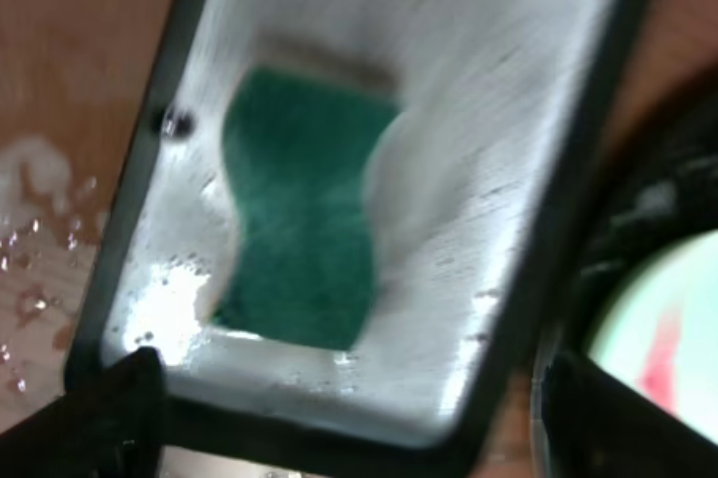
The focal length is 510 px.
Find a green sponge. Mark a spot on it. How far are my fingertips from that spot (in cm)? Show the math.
Where the fingertips would meet: pixel (351, 376), depth ~ 9.5 cm
Green sponge: pixel (306, 125), depth ~ 21.7 cm
Ahead = object depth - fingertip depth = 21.7 - 9.5 = 12.2 cm
Right of the fingertips ~ -2.0 cm
Down from the fingertips ~ -6.3 cm
Total distance = sqrt(ahead**2 + right**2 + down**2) = sqrt(12.2**2 + (-2.0)**2 + (-6.3)**2) = 13.9 cm
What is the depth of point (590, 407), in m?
0.08
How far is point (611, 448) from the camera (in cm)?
7.3
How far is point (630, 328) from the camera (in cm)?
28.0
